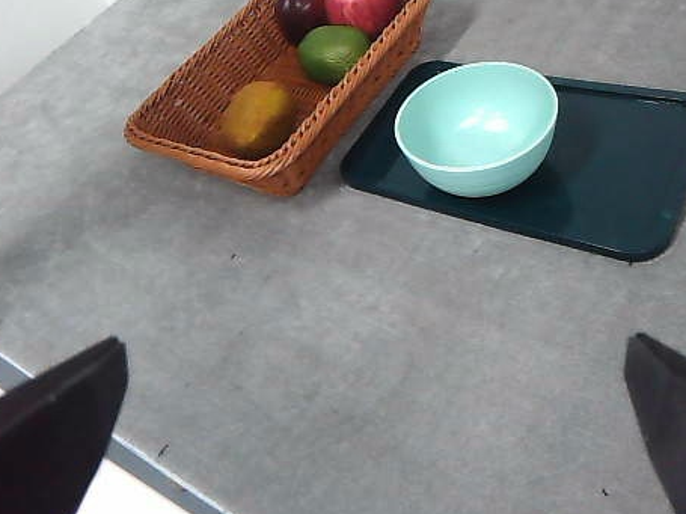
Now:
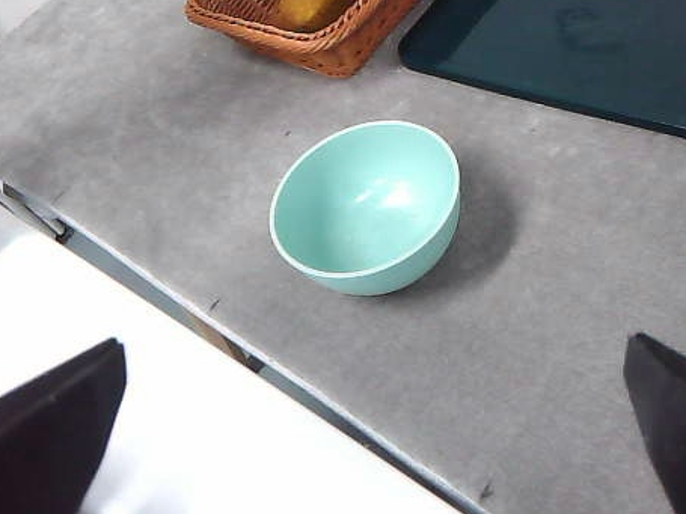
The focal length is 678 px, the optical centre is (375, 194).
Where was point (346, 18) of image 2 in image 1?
[289, 145]
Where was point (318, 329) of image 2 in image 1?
[274, 474]
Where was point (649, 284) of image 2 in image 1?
[598, 412]
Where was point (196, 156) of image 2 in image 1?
[139, 282]
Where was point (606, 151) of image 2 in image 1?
[547, 273]
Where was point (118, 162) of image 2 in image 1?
[55, 290]
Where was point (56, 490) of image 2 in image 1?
on the gripper
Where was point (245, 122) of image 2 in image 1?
[188, 245]
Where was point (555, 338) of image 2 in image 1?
[513, 474]
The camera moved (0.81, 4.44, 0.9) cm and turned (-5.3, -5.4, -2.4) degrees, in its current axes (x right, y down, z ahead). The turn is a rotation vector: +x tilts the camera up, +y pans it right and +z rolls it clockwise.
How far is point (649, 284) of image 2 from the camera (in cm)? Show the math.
Same point in image 1: (598, 412)
Lens distortion: small
With the camera's turn undone = (598, 412) rotated by (5.3, 5.4, 2.4) degrees = (656, 361)
Disparity in y = 361 - 284 = 77 px
Pixels from centre = 361 - 194 = 167 px
Depth = (focal length * move down - pixels from centre * move ahead) / disparity = (678 * 4.44 - 167 * 0.9) / 77 = (3010.32 - 150.3) / 77 = 2860.02 / 77 = 37.1 cm
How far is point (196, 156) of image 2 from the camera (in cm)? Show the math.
Same point in image 1: (139, 282)
Lens distortion: small
With the camera's turn undone = (139, 282) rotated by (5.3, 5.4, 2.4) degrees = (208, 209)
Disparity in y = 209 - 156 = 53 px
Pixels from centre = 209 - 194 = 15 px
Depth = (focal length * move down - pixels from centre * move ahead) / disparity = (678 * 4.44 - 15 * 0.9) / 53 = (3010.32 - 13.5) / 53 = 2996.82 / 53 = 56.5 cm
